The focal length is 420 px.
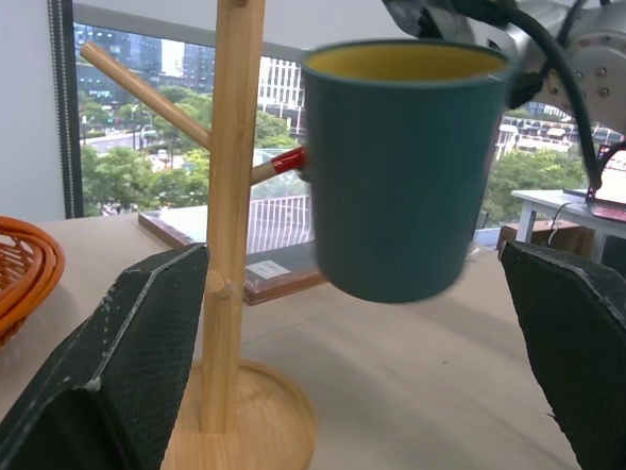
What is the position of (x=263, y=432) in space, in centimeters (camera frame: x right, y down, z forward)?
(-2.9, 11.5, 24.3)

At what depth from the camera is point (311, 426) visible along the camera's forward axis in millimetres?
256

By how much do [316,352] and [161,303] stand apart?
291mm

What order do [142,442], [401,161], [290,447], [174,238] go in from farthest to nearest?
[174,238], [290,447], [401,161], [142,442]

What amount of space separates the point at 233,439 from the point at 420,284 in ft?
0.447

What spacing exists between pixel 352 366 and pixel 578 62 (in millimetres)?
263

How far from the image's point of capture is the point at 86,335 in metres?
0.062

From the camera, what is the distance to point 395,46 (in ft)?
0.681

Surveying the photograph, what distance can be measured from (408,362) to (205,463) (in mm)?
187

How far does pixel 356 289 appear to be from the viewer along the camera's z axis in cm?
21.7

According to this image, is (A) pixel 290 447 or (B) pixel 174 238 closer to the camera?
(A) pixel 290 447

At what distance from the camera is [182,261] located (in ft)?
0.272

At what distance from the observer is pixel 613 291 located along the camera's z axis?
0.218ft

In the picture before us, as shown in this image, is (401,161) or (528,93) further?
(528,93)

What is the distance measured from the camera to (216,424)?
0.238 metres

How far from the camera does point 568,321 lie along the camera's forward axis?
0.071 meters

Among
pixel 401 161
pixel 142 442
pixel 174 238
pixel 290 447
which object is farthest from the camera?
pixel 174 238

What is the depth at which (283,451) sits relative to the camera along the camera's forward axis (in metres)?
0.236

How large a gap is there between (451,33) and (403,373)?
0.246 metres

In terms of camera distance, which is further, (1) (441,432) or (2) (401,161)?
(1) (441,432)

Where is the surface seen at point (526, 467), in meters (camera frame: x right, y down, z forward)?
(0.130, 0.142, 0.251)

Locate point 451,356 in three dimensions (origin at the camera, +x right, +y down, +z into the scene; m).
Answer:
(0.120, 0.106, 0.361)

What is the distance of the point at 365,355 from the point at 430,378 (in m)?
0.055
